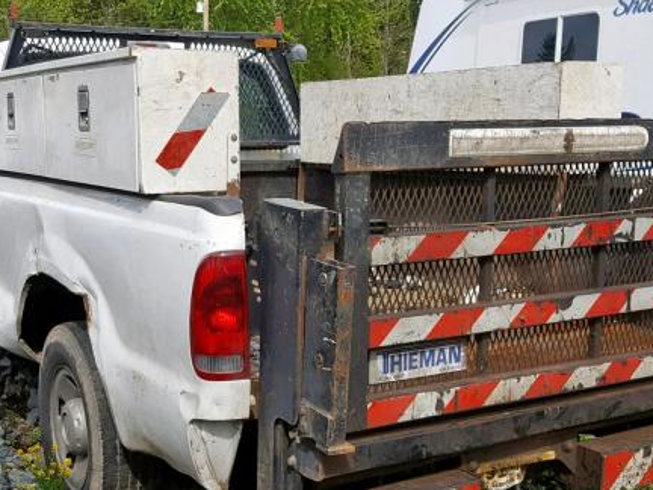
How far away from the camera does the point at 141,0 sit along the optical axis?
2023cm

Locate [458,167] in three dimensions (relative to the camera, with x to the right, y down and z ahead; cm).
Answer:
(41, -24, 290)

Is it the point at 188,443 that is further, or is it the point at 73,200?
the point at 73,200

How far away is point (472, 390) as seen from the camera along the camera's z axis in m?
3.00

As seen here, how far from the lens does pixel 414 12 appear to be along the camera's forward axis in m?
36.7

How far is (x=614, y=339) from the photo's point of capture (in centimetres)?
341

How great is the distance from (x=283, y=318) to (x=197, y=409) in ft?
1.41

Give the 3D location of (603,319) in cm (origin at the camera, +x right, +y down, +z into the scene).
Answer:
(99, 27, 335)

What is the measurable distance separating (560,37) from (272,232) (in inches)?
223

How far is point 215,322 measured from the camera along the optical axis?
9.54 ft

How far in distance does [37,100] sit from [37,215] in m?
0.50

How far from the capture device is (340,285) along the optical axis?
8.63 ft

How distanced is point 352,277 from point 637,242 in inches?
48.8

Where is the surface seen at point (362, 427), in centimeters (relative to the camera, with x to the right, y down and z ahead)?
(11, 55, 281)

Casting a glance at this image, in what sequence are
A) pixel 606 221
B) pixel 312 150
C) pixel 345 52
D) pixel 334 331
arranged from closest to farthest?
pixel 334 331, pixel 606 221, pixel 312 150, pixel 345 52

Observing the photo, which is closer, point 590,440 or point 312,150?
point 590,440

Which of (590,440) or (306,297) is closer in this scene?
(306,297)

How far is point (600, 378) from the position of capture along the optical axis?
3.28 meters

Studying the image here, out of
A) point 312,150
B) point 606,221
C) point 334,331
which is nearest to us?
point 334,331

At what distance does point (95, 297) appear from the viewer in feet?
11.5

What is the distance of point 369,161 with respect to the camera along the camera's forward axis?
2754 millimetres

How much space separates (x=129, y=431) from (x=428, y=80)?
2.02 metres

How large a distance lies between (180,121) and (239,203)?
38 centimetres
